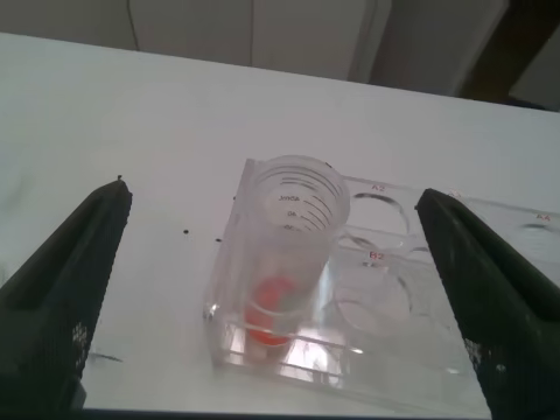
Between point (179, 357) and point (77, 153), the more distant from the lens is point (77, 153).
Seen from the camera, of point (433, 32) and point (538, 119) the further one is point (433, 32).
A straight line from point (467, 286) to point (77, 153) would be 254 millimetres long.
Of the pair point (467, 286) and point (519, 198), the one farther out is point (519, 198).
Point (474, 146) has a depth from the camera of 297 millimetres.
The distance of point (179, 357) from point (538, 119) is about 322 millimetres.
The direct distance between point (433, 32) and point (474, 146) works out to 799 millimetres.
